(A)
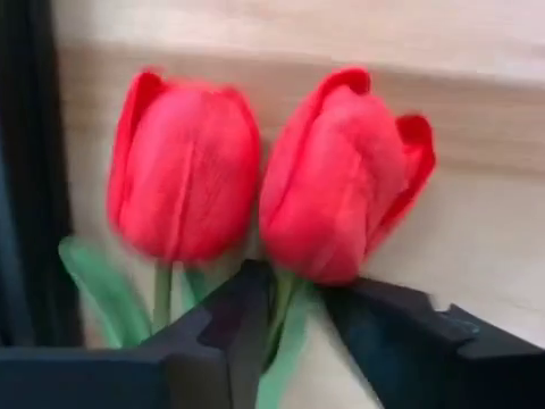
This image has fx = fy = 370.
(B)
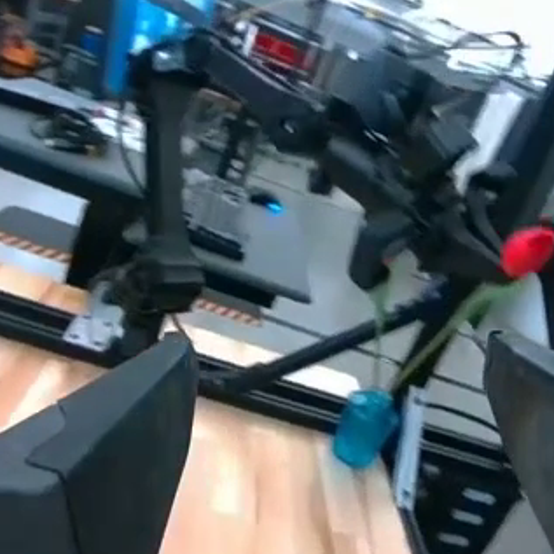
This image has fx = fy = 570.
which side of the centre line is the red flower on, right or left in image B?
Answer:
right
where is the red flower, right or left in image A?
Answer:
left
